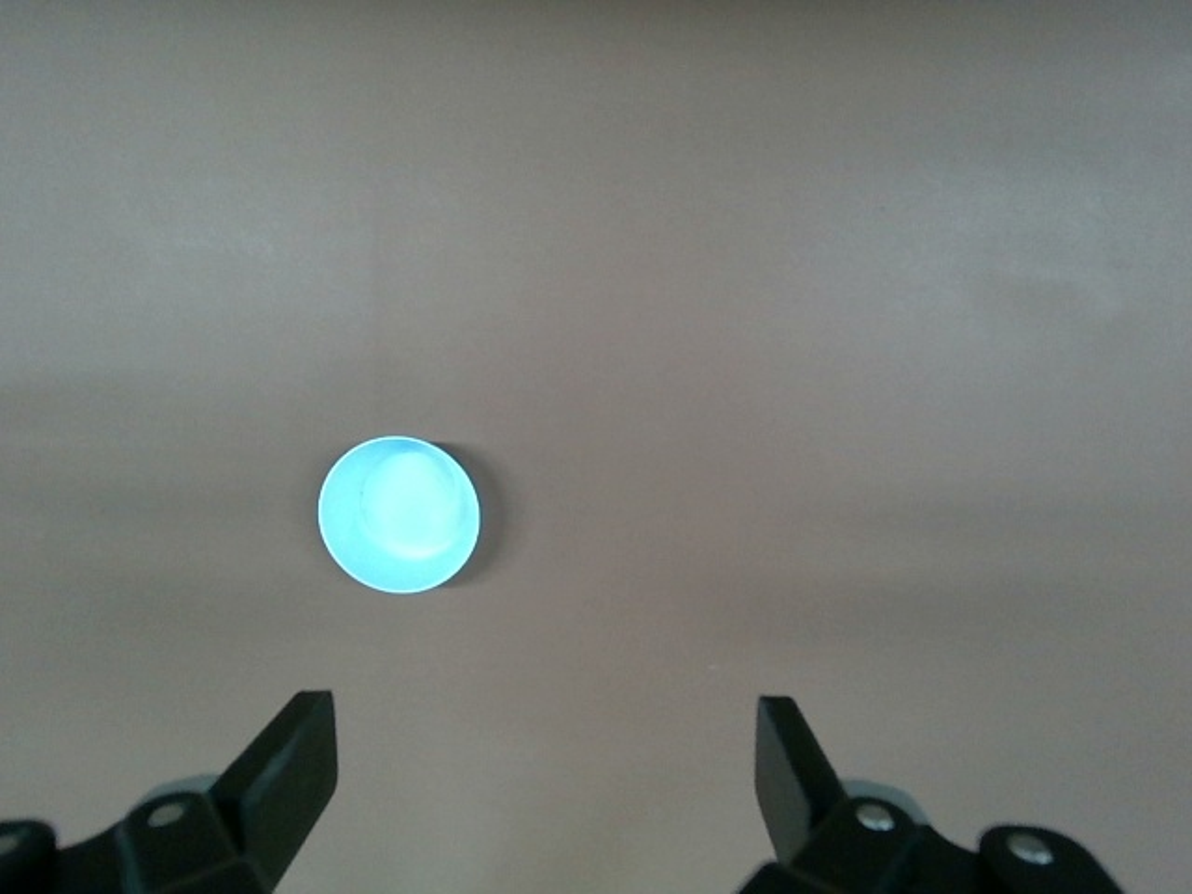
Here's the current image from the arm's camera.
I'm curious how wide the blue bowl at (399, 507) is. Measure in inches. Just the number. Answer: 4.7
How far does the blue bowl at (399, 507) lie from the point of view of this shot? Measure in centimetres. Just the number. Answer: 57.5
